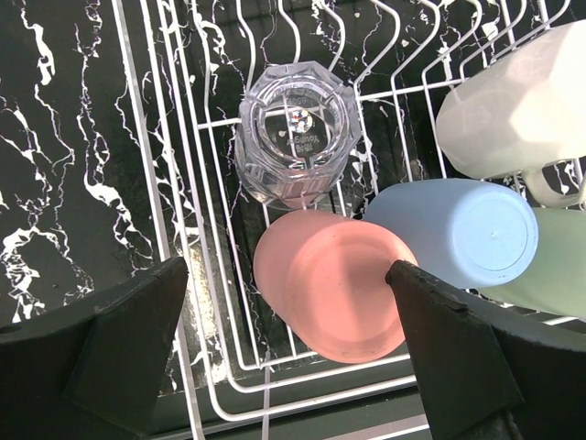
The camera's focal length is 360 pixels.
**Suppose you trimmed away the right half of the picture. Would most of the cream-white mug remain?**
No

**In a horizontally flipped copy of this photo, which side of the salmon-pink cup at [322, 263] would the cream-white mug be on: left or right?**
Left

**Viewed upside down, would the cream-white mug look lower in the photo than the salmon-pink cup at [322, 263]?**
Yes

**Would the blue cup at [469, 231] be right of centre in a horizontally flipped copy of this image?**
No

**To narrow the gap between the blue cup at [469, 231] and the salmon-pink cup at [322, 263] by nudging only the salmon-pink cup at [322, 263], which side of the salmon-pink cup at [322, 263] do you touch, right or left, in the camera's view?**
Left

